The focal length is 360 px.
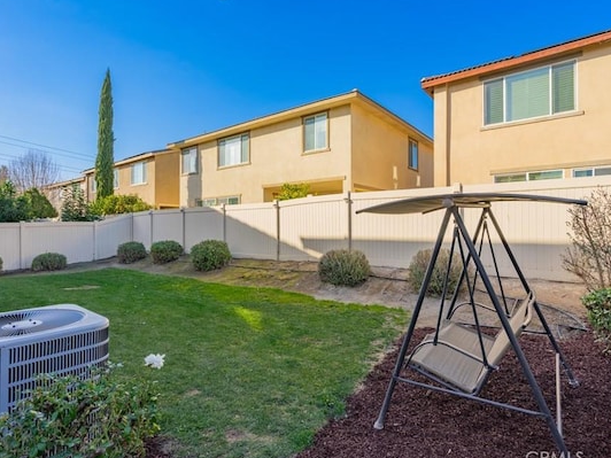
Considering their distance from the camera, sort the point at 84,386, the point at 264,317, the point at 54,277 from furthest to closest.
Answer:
the point at 54,277
the point at 264,317
the point at 84,386

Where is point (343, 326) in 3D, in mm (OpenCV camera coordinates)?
(615, 1555, 5855)

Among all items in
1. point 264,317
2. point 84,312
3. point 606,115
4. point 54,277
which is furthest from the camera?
point 54,277

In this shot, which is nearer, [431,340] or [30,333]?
[30,333]

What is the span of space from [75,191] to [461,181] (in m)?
18.7

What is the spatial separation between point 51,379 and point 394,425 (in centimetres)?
243

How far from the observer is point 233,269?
39.8ft

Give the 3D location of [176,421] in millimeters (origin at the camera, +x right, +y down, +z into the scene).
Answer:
(-1072, 1598, 3061)

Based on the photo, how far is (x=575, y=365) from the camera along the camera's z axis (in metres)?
3.89

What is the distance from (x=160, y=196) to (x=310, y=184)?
1246 cm

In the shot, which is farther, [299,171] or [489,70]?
[299,171]

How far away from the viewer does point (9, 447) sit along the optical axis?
1.63 metres

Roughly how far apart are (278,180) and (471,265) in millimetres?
10144

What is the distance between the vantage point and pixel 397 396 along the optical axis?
3.48 metres

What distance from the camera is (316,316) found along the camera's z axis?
6565 millimetres

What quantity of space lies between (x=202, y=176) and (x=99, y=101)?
44.1ft

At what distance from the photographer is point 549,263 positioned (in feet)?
25.4

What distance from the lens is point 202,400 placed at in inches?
136

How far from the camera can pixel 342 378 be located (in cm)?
389

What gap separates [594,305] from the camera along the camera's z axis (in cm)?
424

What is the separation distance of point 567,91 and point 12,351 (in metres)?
13.0

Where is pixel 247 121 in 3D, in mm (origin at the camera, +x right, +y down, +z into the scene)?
(-2651, -4949, 16609)

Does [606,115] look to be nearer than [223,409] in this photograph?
No
